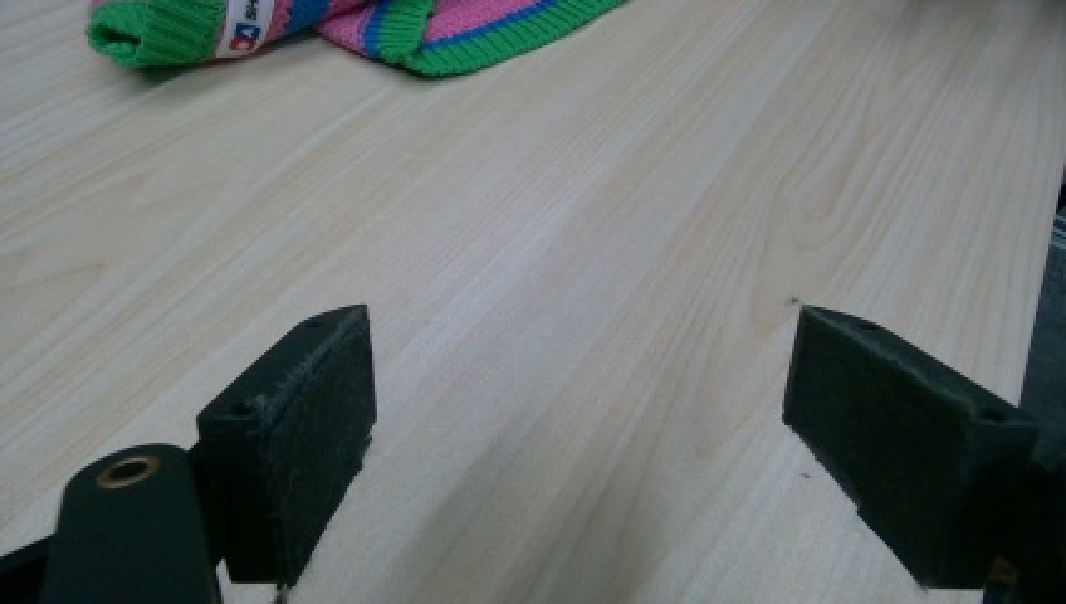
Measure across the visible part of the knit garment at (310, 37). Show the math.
Real size ≈ 17.6 cm
Edges: (89, 37), (561, 37)
Size in the image = 561 - 89 = 472 px
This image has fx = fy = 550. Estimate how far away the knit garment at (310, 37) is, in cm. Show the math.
Distance = focal length * real size / size in the image = 550 * 17.6 / 472 = 20.5 cm
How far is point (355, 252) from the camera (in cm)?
16.8
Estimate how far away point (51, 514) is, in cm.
12.3
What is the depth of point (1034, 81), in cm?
23.0
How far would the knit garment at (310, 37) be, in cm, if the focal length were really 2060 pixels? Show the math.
Distance = focal length * real size / size in the image = 2060 * 17.6 / 472 = 76.8 cm
